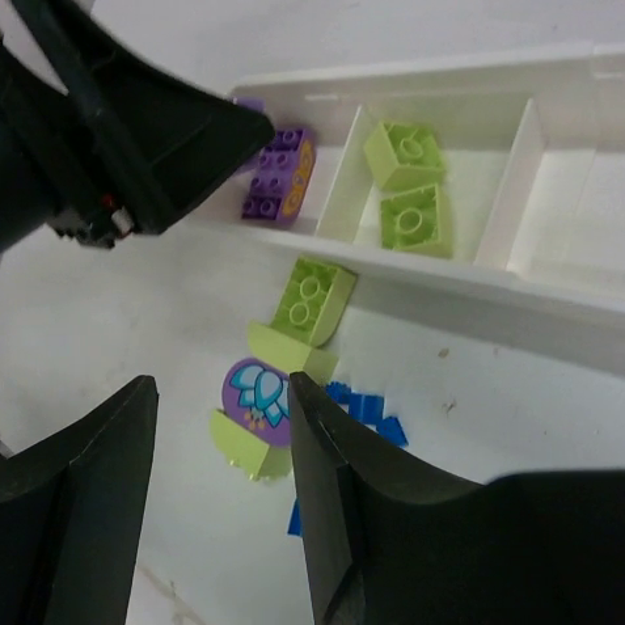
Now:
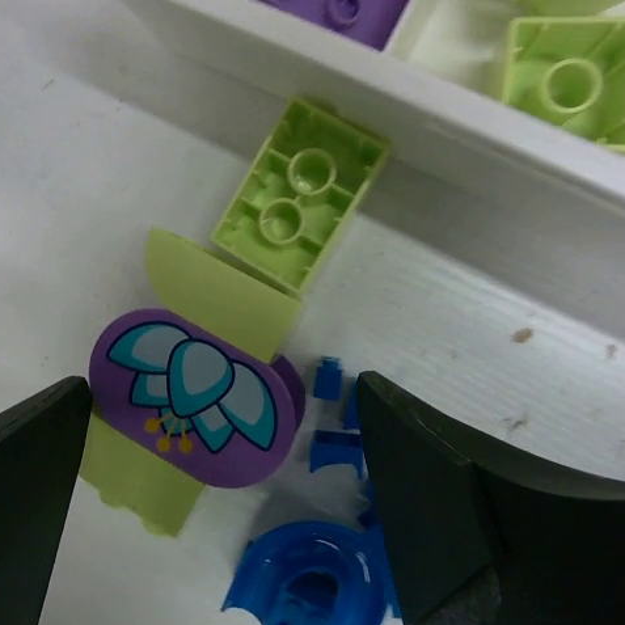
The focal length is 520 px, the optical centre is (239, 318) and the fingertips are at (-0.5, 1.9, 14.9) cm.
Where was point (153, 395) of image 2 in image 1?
[248, 400]
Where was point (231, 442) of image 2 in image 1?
[281, 421]
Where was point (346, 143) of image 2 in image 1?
[323, 271]
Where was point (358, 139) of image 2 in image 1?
[326, 268]
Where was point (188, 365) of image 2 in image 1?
[263, 383]
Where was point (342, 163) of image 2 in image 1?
[322, 280]
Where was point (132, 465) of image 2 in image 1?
[239, 438]
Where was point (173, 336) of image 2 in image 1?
[257, 369]
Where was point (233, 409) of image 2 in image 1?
[282, 403]
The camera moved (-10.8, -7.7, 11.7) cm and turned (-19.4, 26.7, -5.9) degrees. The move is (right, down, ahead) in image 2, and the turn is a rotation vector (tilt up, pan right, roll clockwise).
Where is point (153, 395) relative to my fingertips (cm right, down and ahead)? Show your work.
Same point in image 1: (248, 400)
Lens distortion: small
With the camera's turn undone = (248, 400) rotated by (19.4, -26.7, 5.9) degrees = (-14, 205)
Disparity in y = 205 - 395 = -190 px
Pixels from centre = 205 - 318 = -113 px
Depth = (focal length * move down - pixels from centre * move ahead) / disparity = (520 * (-7.7) - (-113) * 11.7) / (-190) = (-4004 - (-1322.1)) / (-190) = -2681.9 / (-190) = 14.1 cm
Right of the camera = (x - centre x) * depth / focal length = (153 - 239) * 14.1 / 520 = -2.3 cm
Down from the camera = (y - centre y) * depth / focal length = (395 - 318) * 14.1 / 520 = 2.1 cm
From the fingertips = (right, down, depth) - fingertips = (-2.3, 2.1, 14.1) - (-0.5, 1.9, 14.9) = (-1.8, 0.2, -0.8) cm
Between the fingers? yes
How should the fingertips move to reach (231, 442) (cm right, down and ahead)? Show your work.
Same point in image 1: (281, 421)
Lens distortion: small
With the camera's turn undone = (281, 421) rotated by (19.4, -26.7, 5.9) degrees = (24, 232)
Disparity in y = 232 - 442 = -210 px
Pixels from centre = 232 - 318 = -86 px
Depth = (focal length * move down - pixels from centre * move ahead) / disparity = (520 * (-7.7) - (-86) * 11.7) / (-210) = (-4004 - (-1006.2)) / (-210) = -2997.8 / (-210) = 14.3 cm
Right of the camera = (x - centre x) * depth / focal length = (231 - 239) * 14.3 / 520 = -0.2 cm
Down from the camera = (y - centre y) * depth / focal length = (442 - 318) * 14.3 / 520 = 3.4 cm
From the fingertips = (right, down, depth) - fingertips = (-0.2, 3.4, 14.3) - (-0.5, 1.9, 14.9) = (0.3, 1.5, -0.6) cm
Between the fingers? yes
